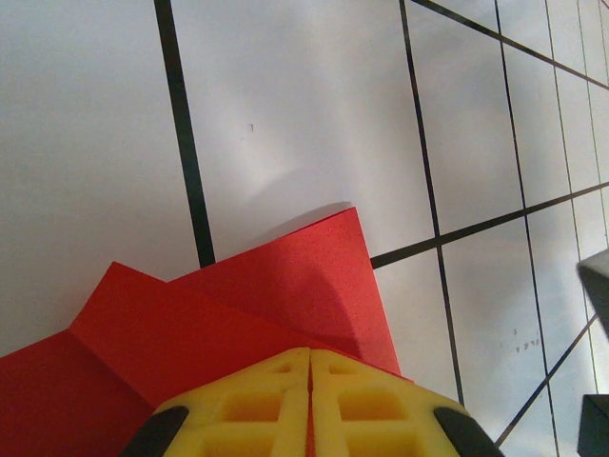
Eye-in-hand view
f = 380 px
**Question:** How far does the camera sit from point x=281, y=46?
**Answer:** 10.5 cm.

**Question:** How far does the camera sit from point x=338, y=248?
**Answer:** 11.1 cm.

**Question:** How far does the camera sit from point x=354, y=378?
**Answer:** 7.5 cm.

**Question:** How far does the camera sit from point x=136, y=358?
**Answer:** 6.8 cm.

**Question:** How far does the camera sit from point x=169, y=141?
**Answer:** 8.2 cm.

